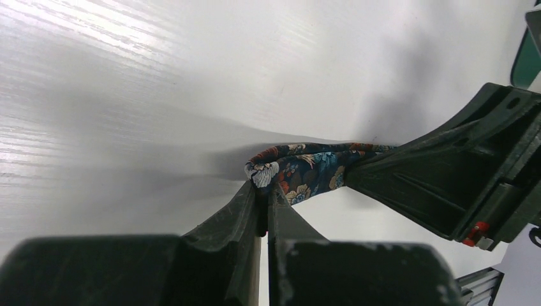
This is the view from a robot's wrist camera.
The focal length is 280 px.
<question>Need to know the nearer one: the spot at pixel 73,185 or the spot at pixel 363,187. Use a full sentence.</question>
<answer>Comparing the spot at pixel 73,185 with the spot at pixel 363,187, the nearer to the camera is the spot at pixel 73,185.</answer>
<question>Of the two, the spot at pixel 414,72 and the spot at pixel 148,197, which one is farther back? Use a full sentence.</question>
<answer>Between the spot at pixel 148,197 and the spot at pixel 414,72, the one that lies farther from the camera is the spot at pixel 414,72.</answer>
<question>Are the camera and the spot at pixel 66,218 separated by more than 0.052 m? Return a boolean.</question>
<answer>True</answer>
<question>Which one is closer to the lens, the spot at pixel 288,108 or the spot at pixel 346,196, in this image? Use a full sentence.</question>
<answer>Of the spot at pixel 288,108 and the spot at pixel 346,196, the shallower in depth is the spot at pixel 288,108.</answer>
